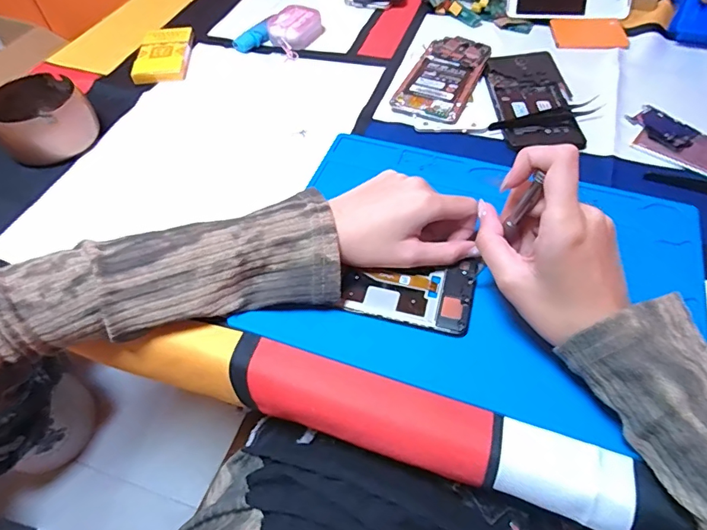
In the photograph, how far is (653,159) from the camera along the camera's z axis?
1.401 ft

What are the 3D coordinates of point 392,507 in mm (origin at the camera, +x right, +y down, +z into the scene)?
(28, 169, 325)

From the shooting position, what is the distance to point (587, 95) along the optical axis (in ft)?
1.59

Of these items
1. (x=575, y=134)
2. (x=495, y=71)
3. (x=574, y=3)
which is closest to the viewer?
(x=575, y=134)

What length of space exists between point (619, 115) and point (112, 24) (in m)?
0.65

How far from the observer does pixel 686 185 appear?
1.332 feet

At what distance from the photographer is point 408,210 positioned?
1.077 ft

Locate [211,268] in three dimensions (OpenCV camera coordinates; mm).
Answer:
(-98, 2, 321)

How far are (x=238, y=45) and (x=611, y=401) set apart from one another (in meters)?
0.54

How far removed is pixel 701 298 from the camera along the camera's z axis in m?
0.34

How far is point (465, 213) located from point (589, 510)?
200 mm

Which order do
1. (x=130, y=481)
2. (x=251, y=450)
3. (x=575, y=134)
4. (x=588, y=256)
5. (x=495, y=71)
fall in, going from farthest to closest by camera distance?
1. (x=130, y=481)
2. (x=495, y=71)
3. (x=575, y=134)
4. (x=251, y=450)
5. (x=588, y=256)

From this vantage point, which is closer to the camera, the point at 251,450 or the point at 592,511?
the point at 592,511

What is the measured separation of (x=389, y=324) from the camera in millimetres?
329

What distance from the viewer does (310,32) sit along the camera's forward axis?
56.6cm

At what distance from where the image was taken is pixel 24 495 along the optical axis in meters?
0.96

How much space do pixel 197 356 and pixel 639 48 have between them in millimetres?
582

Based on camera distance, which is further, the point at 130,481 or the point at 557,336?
the point at 130,481

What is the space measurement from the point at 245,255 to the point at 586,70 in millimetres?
430

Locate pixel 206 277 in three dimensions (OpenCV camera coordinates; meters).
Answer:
(-0.102, 0.008, 0.321)

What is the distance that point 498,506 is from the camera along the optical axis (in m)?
0.35

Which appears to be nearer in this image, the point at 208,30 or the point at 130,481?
the point at 208,30

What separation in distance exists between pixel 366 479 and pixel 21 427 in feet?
2.61
